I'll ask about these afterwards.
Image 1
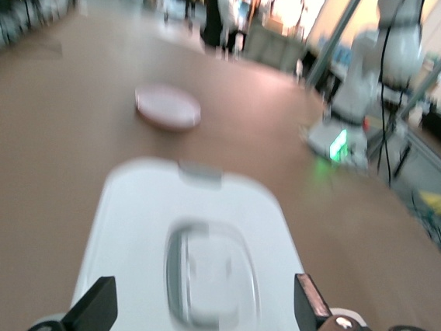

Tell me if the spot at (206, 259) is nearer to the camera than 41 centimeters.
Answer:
Yes.
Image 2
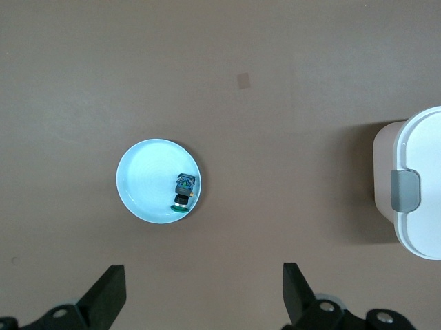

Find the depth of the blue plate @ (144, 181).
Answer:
Around 58.4 centimeters.
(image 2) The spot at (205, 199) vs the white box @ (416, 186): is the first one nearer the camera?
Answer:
No.
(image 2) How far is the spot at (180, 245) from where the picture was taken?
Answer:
Around 60.3 centimeters.
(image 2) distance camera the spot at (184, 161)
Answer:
Around 56.9 centimeters.
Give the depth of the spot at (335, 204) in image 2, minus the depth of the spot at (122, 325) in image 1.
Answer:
31.6 centimeters.
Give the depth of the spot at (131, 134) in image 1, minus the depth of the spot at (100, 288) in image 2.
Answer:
60.3 centimeters.
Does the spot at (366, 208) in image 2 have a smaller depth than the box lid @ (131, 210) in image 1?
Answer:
No.
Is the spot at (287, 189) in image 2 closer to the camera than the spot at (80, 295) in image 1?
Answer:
No.
